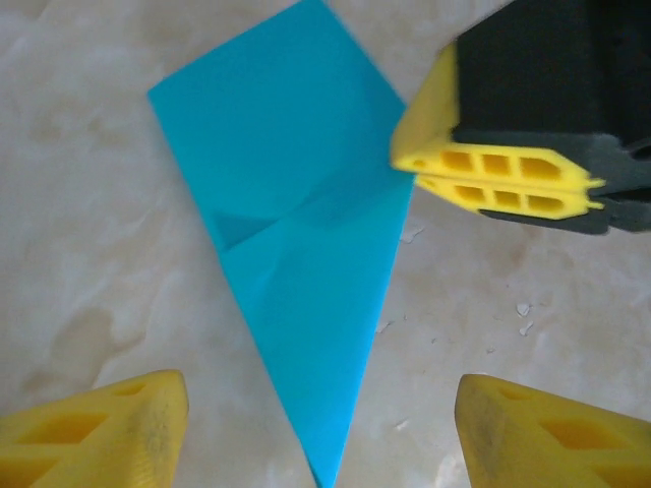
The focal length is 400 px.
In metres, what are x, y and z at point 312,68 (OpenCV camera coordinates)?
(-0.003, -0.077, 0.172)

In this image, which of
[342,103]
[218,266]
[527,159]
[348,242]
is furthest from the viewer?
[218,266]

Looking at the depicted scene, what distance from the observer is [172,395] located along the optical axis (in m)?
0.09

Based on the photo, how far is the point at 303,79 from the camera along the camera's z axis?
171 millimetres

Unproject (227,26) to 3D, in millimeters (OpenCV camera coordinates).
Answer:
(-55, -133, 240)

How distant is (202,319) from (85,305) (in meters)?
0.05

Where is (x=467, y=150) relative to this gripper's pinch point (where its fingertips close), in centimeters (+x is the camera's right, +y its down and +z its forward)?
(4.1, -6.1, 1.8)

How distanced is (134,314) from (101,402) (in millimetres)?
102

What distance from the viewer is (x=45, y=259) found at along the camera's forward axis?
0.557ft

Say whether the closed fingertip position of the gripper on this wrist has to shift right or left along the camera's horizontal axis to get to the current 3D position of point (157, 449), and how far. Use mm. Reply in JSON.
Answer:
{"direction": "left", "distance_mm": 33}

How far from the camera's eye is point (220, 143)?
0.17 meters

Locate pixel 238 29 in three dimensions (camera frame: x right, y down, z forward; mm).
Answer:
(-49, -132, 241)

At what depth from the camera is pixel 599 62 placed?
9.5 centimetres

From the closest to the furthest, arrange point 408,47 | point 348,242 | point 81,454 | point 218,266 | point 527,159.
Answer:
point 81,454
point 527,159
point 348,242
point 218,266
point 408,47

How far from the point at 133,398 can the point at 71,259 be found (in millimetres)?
122

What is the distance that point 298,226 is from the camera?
0.15m

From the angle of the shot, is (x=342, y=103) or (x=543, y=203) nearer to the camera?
(x=543, y=203)

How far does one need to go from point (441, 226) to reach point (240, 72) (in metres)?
0.13

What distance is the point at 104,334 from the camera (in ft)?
0.54

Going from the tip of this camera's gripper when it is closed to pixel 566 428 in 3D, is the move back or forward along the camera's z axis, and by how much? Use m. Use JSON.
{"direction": "back", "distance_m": 0.023}

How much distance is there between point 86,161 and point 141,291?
0.233 ft

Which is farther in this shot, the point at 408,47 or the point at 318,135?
the point at 408,47

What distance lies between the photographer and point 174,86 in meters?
0.20

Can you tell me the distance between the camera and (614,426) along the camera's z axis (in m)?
0.07

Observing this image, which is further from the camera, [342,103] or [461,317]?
[461,317]

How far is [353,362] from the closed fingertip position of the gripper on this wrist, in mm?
37

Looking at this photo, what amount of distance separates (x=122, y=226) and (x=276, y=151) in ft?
0.26
